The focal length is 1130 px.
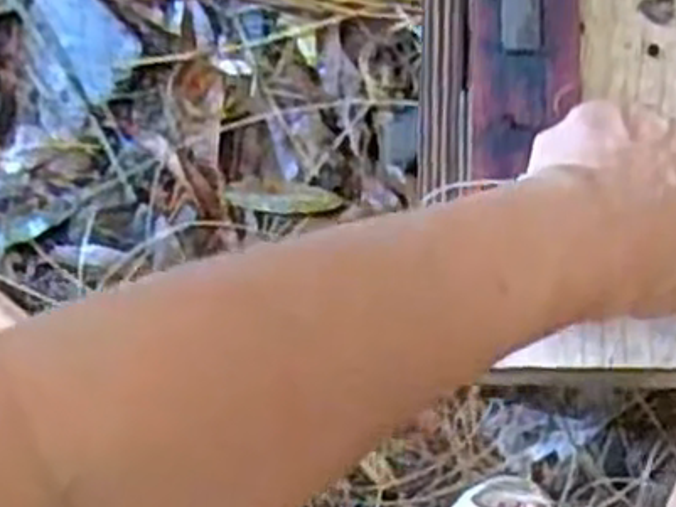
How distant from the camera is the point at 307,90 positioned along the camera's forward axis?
4.309 ft

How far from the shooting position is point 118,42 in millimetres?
1361

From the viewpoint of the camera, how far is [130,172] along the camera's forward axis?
1.336 m

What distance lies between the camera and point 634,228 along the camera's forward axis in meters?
0.391

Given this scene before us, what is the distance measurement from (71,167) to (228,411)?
44.28 inches

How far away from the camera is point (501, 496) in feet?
3.910

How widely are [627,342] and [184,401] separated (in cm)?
28.8

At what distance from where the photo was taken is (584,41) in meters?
0.525

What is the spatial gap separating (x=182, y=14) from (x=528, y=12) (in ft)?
2.929

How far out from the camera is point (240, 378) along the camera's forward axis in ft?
0.886

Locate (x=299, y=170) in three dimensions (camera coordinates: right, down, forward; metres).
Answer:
(-0.041, -0.092, 1.309)

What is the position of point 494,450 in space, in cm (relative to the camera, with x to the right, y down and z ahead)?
(17.0, 21.4, 121.0)

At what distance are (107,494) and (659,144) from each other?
0.268 meters

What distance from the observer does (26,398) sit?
23.1cm

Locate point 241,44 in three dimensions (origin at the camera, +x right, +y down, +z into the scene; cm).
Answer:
(-10.4, -23.4, 133.2)

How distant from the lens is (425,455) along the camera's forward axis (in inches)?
48.01
